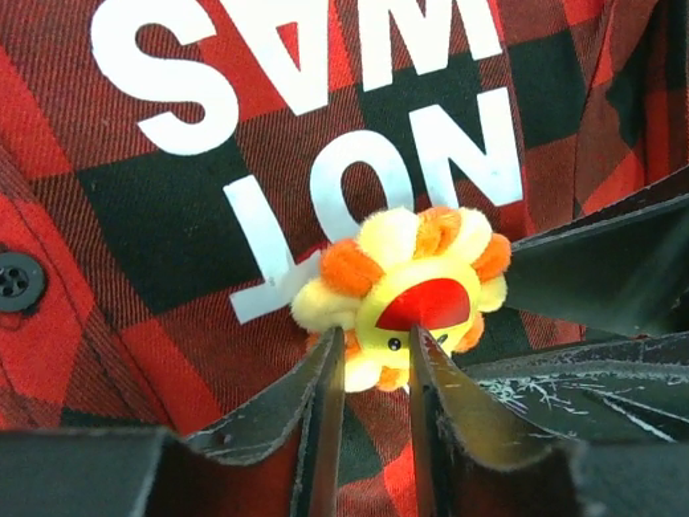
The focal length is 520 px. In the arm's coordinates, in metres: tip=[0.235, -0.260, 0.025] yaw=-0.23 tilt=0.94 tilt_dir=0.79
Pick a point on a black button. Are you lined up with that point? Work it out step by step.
Black button: pixel (12, 279)
Spot straight below the gripper: (374, 342)
Error right in the image: about -0.085 m
Error up in the image: about 0.024 m
Image right, in the arm's axes = (cos(yaw), sin(yaw)) = (cos(-0.23), sin(-0.23)) = (0.974, -0.228)
Image up, in the arm's axes = (-sin(yaw), cos(yaw)) = (0.228, 0.974)
Move = error right * image right + error up * image up = -0.085 * (0.974, -0.228) + 0.024 * (0.228, 0.974) = (-0.077, 0.043) m
New position = tip + move = (0.235, -0.260) + (-0.077, 0.043) = (0.158, -0.217) m
Length of the move = sqrt((-0.077)^2 + 0.043^2) = 0.088 m
Lined up (within 0.02 m)? 0.088 >= 0.02, so no
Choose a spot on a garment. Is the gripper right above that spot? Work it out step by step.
Garment: pixel (163, 143)
Spot straight below the gripper: (374, 342)
Error right in the image: about -0.054 m
Error up in the image: about 0.053 m
Image right, in the arm's axes = (cos(yaw), sin(yaw)) = (cos(-0.23), sin(-0.23)) = (0.974, -0.228)
Image up, in the arm's axes = (-sin(yaw), cos(yaw)) = (0.228, 0.974)
Move = error right * image right + error up * image up = -0.054 * (0.974, -0.228) + 0.053 * (0.228, 0.974) = (-0.041, 0.064) m
New position = tip + move = (0.235, -0.260) + (-0.041, 0.064) = (0.194, -0.196) m
Length of the move = sqrt((-0.041)^2 + 0.064^2) = 0.076 m
Lined up (within 0.02 m)? 0.076 >= 0.02, so no
